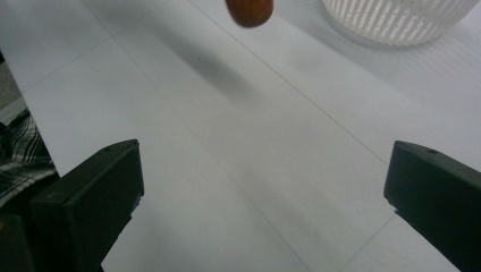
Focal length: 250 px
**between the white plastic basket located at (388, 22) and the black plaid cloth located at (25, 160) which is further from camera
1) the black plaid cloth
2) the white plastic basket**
1

